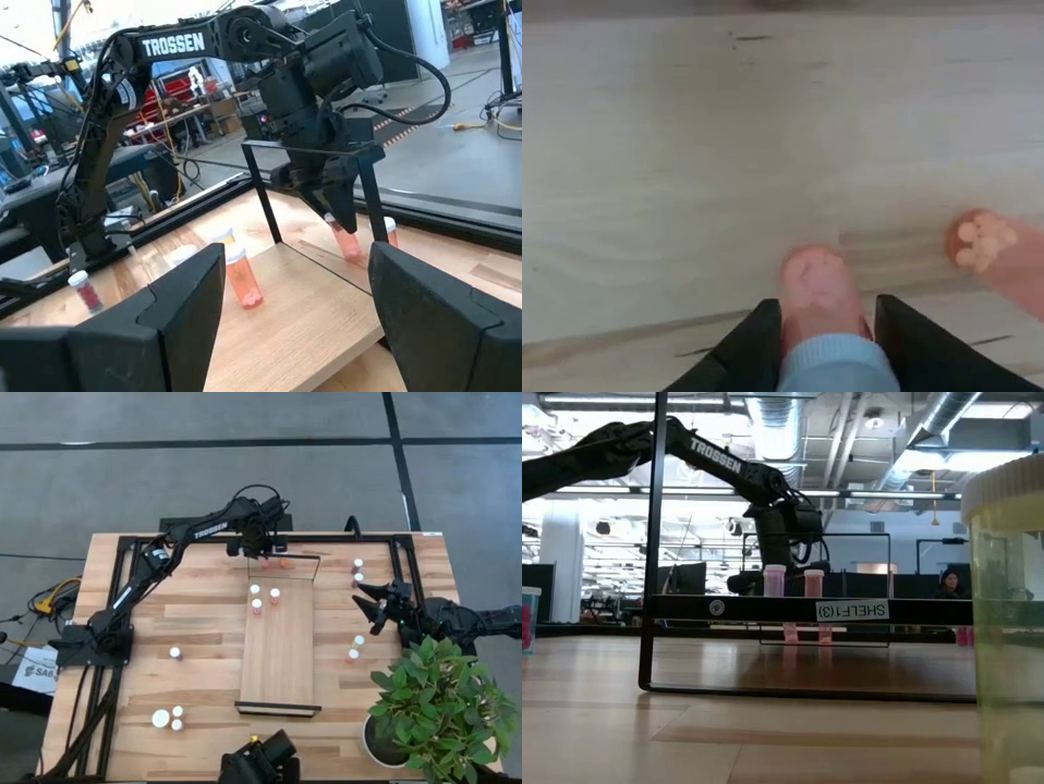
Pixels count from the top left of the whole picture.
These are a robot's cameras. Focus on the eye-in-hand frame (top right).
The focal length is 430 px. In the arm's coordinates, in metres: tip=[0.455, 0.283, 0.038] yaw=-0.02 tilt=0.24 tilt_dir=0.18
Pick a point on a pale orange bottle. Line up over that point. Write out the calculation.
Pale orange bottle: pixel (828, 359)
Going straight down, the gripper lands at: (822, 319)
Gap right in the image: about -0.008 m
Gap up in the image: about 0.007 m (measured parallel to the ground, though from here the point appears below the landing spot)
Image right, in the arm's axes = (cos(yaw), sin(yaw)) = (cos(-0.02), sin(-0.02)) = (1.000, -0.020)
Image up, in the arm's axes = (-sin(yaw), cos(yaw)) = (0.020, 1.000)
Move = gap right * image right + gap up * image up = -0.008 * (1.000, -0.020) + 0.007 * (0.020, 1.000) = (-0.008, 0.007) m
Goal = tip + move = (0.455, 0.283) + (-0.008, 0.007) = (0.447, 0.290) m
Length of the move = sqrt((-0.008)^2 + 0.007^2) = 0.011 m
Lined up already (within 0.02 m)? 0.011 < 0.02, so yes
